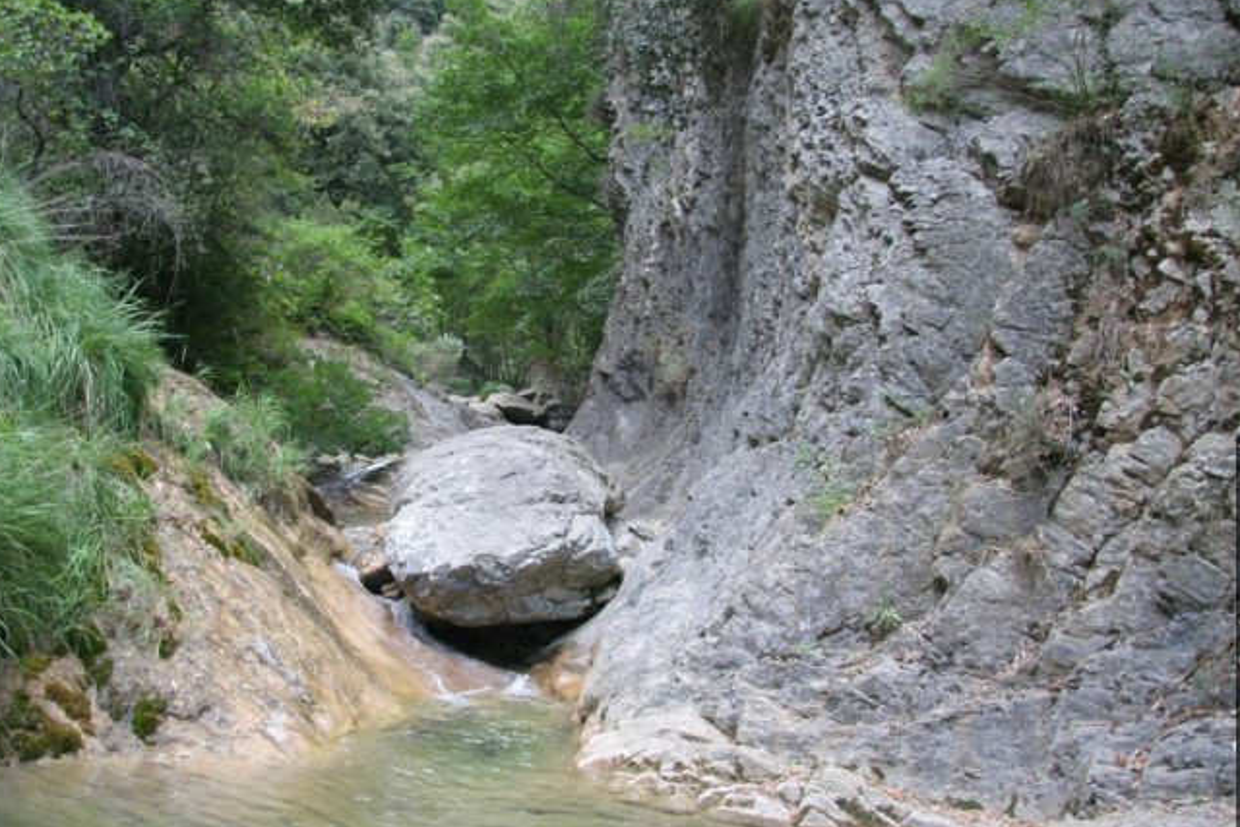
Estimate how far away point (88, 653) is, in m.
6.184
